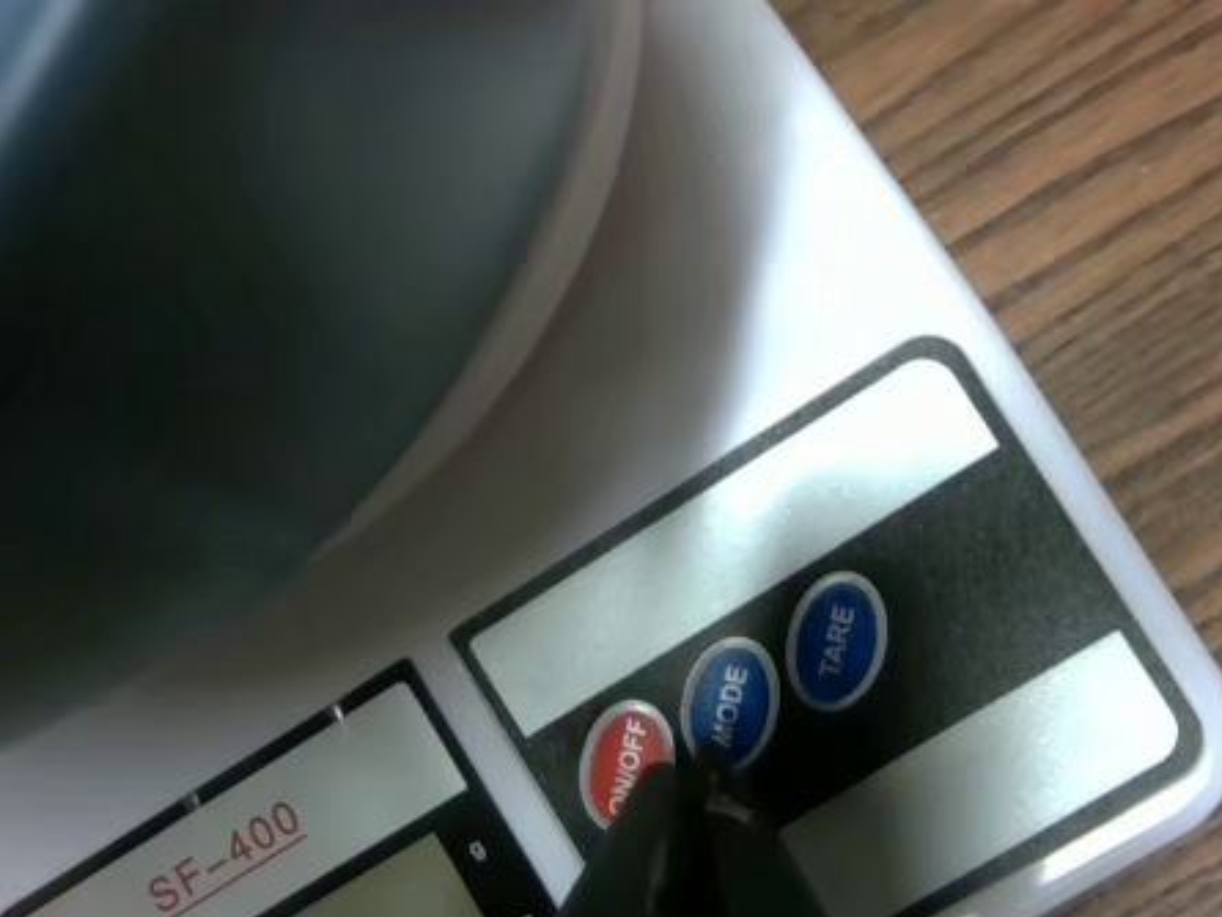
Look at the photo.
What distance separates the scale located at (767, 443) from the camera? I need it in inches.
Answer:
~4.1 in.
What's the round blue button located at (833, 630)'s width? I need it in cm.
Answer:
~1.1 cm.
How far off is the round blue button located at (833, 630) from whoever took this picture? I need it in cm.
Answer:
~10.2 cm.
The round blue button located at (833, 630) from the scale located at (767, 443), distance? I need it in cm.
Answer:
~2.3 cm.
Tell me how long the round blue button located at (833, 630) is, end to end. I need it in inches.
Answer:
~0.6 in.
